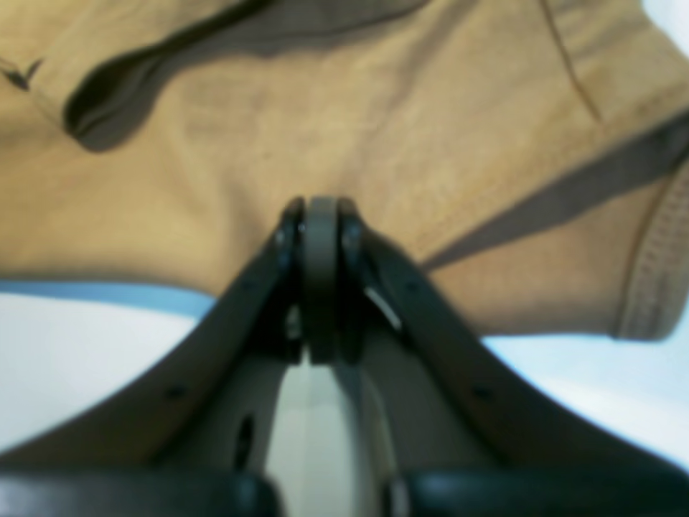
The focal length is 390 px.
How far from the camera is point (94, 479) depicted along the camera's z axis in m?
0.04

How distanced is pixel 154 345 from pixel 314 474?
2.68 inches

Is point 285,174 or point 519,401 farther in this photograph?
point 285,174

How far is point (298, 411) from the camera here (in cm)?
11.8

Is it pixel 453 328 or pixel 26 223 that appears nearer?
pixel 453 328

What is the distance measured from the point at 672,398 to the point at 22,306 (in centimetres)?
20.9

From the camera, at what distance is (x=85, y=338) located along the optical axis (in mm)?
138

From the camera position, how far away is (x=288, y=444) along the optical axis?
117 millimetres

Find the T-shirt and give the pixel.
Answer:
(230,143)

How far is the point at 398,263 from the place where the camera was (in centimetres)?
8.9

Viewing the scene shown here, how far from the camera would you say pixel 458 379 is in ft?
0.20

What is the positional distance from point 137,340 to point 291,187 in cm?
7.6

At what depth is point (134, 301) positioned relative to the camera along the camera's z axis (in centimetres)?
13.5

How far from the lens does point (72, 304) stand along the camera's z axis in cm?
14.0

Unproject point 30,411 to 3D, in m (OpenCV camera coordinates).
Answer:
(-0.112, 0.055, 0.136)

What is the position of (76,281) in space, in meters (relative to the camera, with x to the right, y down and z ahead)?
(-0.097, 0.008, 0.138)

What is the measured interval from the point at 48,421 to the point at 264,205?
108 millimetres

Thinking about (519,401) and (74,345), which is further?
(74,345)
